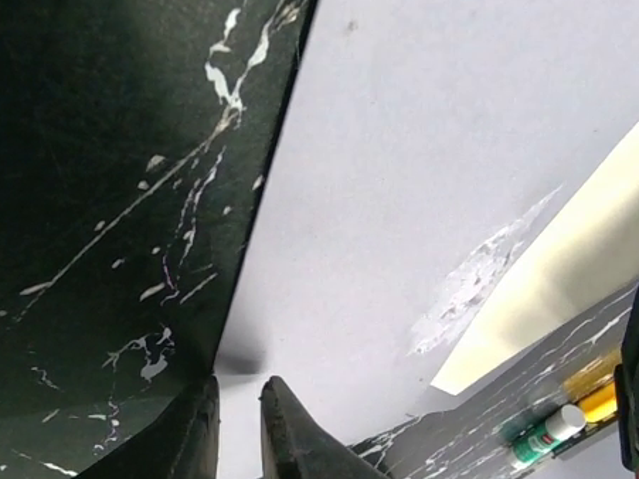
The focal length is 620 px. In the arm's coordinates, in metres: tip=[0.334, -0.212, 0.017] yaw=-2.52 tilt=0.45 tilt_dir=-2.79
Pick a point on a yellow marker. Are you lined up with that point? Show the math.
Yellow marker: at (595, 404)
Where the gripper would land: (232, 373)
Error right in the picture ≈ 0.298 m
Error up in the picture ≈ -0.293 m
Picture right, in the arm's axes = (cos(yaw), sin(yaw)) = (cos(-2.52), sin(-2.52)) = (-0.813, -0.582)
Picture up, in the arm's axes = (-sin(yaw), cos(yaw)) = (0.582, -0.813)
Move = error right · picture right + error up · picture up = 0.298 · (-0.813, -0.582) + (-0.293) · (0.582, -0.813) = (-0.413, 0.065) m
Goal = tip + move = (0.334, -0.212) + (-0.413, 0.065) = (-0.079, -0.147) m
Distance to move = √((-0.413)² + 0.065²) = 0.418 m
Lined up (within 0.02 m)? 0.418 ≥ 0.02, so no
